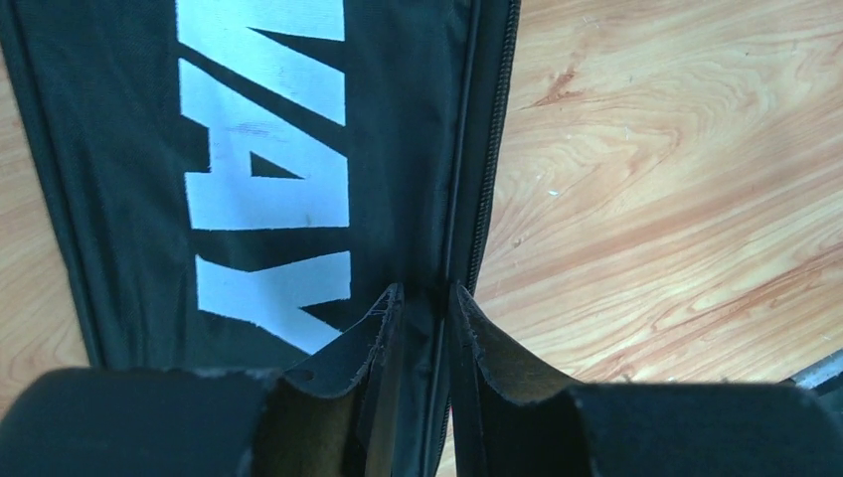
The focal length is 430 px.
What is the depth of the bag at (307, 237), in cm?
15.0
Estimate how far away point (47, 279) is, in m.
0.14
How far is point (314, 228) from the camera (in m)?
0.16
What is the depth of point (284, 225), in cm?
15.3
